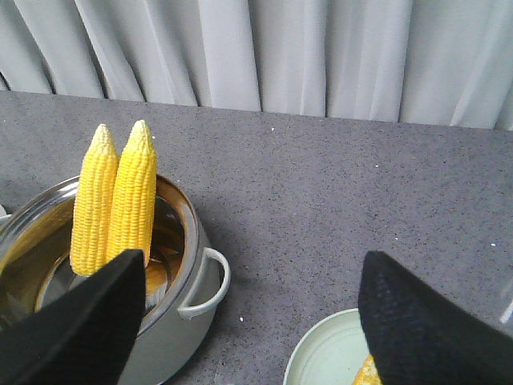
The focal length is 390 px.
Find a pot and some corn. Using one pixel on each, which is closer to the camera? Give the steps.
Pot: at (184, 290), depth ≈ 37.6 cm
Corn: at (91, 210), depth ≈ 44.7 cm
Depths: 37.6 < 44.7
Closer: pot
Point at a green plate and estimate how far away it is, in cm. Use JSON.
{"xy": [330, 353], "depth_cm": 43.3}
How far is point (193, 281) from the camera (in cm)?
38.6
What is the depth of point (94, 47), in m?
0.726
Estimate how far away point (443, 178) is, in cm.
59.4
